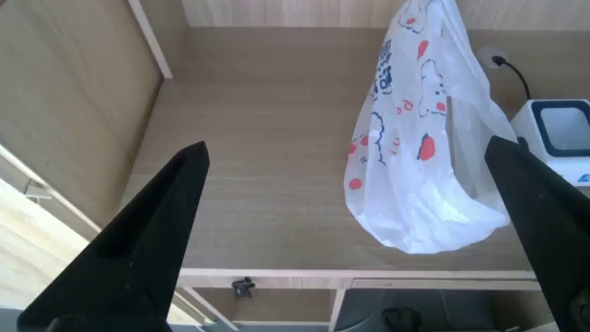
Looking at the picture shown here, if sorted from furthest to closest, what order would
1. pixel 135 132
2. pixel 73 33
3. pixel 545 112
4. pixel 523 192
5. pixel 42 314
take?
pixel 135 132
pixel 545 112
pixel 73 33
pixel 523 192
pixel 42 314

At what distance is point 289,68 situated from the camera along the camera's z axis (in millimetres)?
642

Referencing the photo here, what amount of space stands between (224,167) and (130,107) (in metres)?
0.17

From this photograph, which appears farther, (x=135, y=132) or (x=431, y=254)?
(x=135, y=132)

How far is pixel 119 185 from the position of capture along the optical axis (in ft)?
1.75

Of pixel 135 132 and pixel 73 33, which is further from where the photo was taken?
pixel 135 132

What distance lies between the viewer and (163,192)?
0.10 metres

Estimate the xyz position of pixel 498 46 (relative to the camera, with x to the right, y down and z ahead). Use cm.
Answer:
(38.1, -22.5, 66.6)

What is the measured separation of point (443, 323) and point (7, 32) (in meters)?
1.16

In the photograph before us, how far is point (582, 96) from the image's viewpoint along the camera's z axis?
0.59 metres

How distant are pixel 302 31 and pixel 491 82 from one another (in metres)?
0.35

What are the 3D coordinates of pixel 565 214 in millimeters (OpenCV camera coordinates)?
(65, 12, 85)

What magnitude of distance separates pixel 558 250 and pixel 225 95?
0.57 meters

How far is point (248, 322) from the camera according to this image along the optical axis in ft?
3.27

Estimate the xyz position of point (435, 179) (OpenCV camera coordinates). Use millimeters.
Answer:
(142, 14, 361)

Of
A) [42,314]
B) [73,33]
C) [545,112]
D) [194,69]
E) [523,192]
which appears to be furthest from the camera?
[194,69]

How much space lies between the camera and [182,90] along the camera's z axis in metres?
0.61

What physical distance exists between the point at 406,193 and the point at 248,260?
0.20 meters

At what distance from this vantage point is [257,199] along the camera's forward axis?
19.48 inches

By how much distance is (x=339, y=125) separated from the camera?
1.858 feet

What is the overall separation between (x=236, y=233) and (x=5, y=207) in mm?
255

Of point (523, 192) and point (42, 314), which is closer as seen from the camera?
point (42, 314)

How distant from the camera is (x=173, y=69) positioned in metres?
0.63
